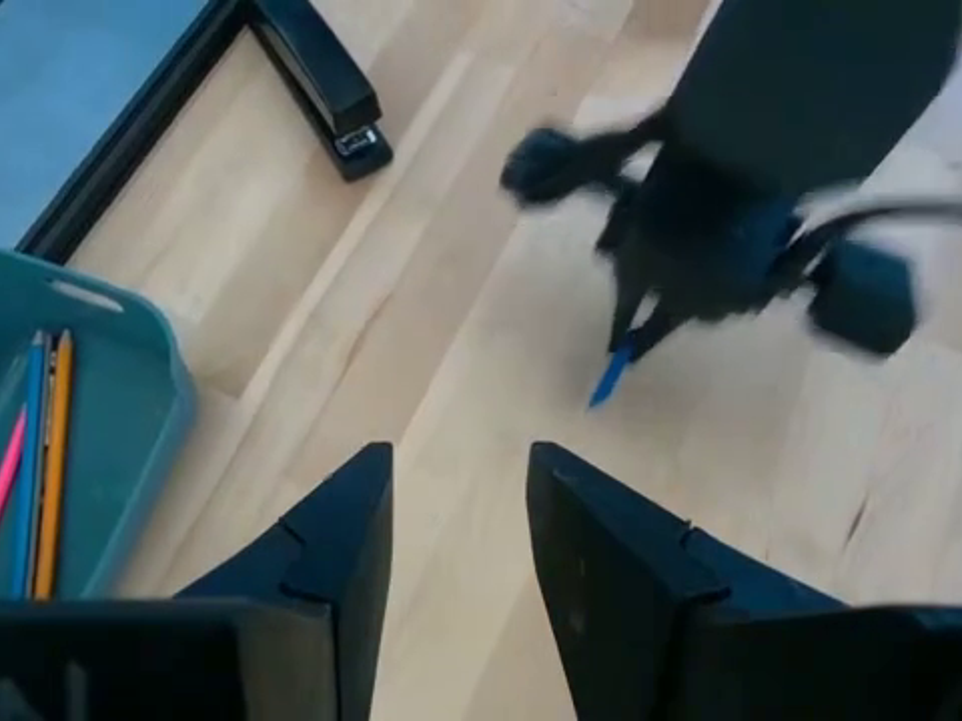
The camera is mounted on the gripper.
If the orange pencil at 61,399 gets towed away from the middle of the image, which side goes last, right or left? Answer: right
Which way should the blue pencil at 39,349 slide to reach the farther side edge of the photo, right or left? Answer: right
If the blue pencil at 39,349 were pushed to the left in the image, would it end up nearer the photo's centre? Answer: no
